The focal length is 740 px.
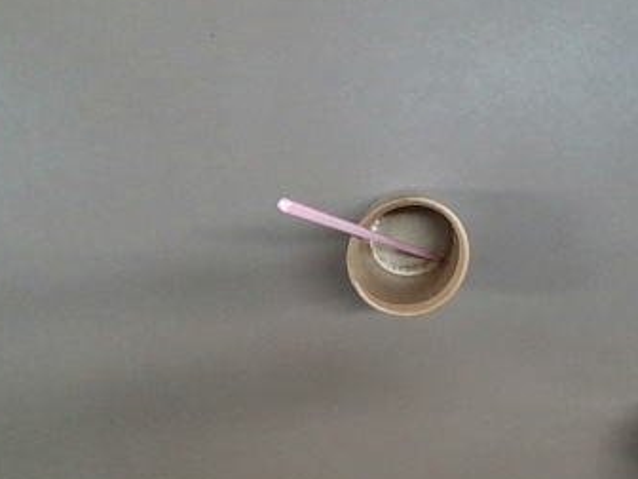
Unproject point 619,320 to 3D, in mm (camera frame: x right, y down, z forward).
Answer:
(251, 67, 588)

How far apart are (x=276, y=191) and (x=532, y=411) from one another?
0.285 meters

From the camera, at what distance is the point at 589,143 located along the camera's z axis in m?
0.573

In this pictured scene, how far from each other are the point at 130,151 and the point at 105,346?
0.551 feet

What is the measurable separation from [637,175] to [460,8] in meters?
0.195

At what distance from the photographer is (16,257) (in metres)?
0.647

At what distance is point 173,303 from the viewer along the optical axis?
63.5cm

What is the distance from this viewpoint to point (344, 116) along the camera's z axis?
596 millimetres

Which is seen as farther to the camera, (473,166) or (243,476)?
(243,476)

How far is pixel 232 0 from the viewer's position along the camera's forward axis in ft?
1.954

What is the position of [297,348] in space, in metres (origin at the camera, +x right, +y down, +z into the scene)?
(-0.017, 0.093, 0.627)

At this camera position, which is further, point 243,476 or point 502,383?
point 243,476

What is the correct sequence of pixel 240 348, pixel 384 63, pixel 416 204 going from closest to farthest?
pixel 416 204 → pixel 384 63 → pixel 240 348

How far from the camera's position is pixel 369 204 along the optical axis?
1.978 ft

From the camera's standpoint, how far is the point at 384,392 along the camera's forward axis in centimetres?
62.2

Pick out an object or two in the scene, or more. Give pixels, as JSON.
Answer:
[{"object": "chopstick", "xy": [333, 219]}, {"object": "brown wooden cup", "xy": [407, 253]}]

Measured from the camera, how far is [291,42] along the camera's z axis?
594mm

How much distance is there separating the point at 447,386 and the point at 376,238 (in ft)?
0.623
